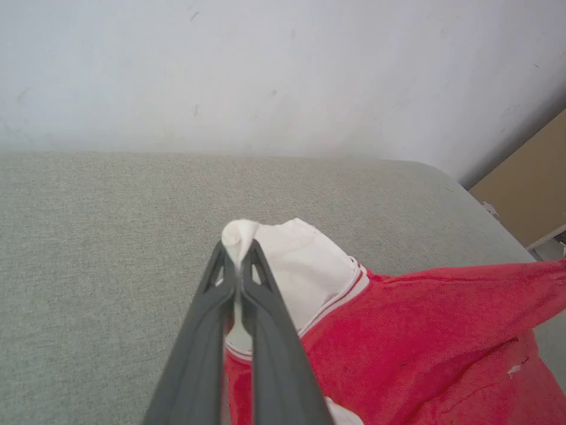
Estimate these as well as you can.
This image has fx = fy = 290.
Tell me how far into the scene the spot at pixel <378, 53> sits, measured from the camera. Answer in centimetres. Leave out the unit.
52.0
Report the depth value at the wall at <226, 70>. Answer in centimetres. Leave out the unit.
42.6
What's the range from the camera to the spot at pixel <5, 177>? Answer in centimetres. Leave out the unit.
24.0
What's the straight distance from the wall at <226, 70> over to the spot at pixel <5, 177>? Answer in centimetres. Leave out the unit.
31.3
is the spot at pixel <436, 233> behind the spot at pixel <38, 383> depth-wise
Yes
camera to the spot at pixel <198, 260> distance pls
Answer in centimetres. Leave out the unit.
25.2
Guess how far the spot at pixel <16, 311> is from the lens. Answer in centimetres. Leave out the unit.
17.2
